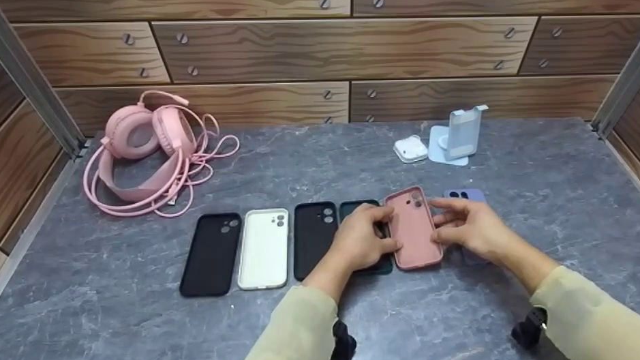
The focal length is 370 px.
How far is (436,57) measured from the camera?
0.727 meters

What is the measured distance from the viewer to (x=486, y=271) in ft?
1.864

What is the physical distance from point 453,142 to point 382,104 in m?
0.178

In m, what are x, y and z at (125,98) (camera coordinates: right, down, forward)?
(-0.391, -0.164, 0.788)

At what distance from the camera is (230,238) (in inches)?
24.84

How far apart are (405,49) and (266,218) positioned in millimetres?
416

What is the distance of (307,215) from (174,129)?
0.292 metres

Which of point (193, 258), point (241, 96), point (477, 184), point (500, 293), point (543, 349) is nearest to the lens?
point (543, 349)

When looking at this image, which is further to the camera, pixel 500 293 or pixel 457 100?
pixel 457 100

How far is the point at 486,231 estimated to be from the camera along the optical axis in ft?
1.650

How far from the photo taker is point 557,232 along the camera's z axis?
0.612m

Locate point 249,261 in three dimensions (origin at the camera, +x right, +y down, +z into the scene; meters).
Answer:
(-0.111, 0.130, 0.597)

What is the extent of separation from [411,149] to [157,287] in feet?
1.691

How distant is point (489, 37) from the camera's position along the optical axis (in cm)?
69.7

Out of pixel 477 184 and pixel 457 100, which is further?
pixel 457 100

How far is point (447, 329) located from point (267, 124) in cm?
56.4

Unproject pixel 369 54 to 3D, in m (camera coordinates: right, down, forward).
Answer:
(0.097, -0.244, 0.723)

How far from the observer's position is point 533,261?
1.487ft

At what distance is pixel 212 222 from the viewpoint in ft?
2.148

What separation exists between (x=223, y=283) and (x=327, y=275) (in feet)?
0.621

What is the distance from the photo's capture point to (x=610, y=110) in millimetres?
796

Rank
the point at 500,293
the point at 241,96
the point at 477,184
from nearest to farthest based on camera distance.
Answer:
the point at 500,293, the point at 477,184, the point at 241,96

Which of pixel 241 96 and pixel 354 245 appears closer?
pixel 354 245
